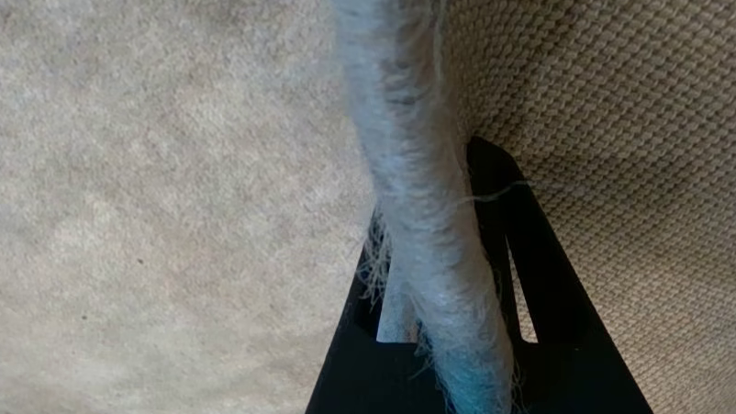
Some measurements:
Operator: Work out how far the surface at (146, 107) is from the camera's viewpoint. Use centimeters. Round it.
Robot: 30 cm
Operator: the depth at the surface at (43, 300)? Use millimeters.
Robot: 467 mm
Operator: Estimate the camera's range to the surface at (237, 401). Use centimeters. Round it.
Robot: 55 cm
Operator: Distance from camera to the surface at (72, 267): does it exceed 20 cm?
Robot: Yes
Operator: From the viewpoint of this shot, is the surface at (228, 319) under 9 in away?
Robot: No
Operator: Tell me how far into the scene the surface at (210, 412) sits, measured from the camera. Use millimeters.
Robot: 574 mm
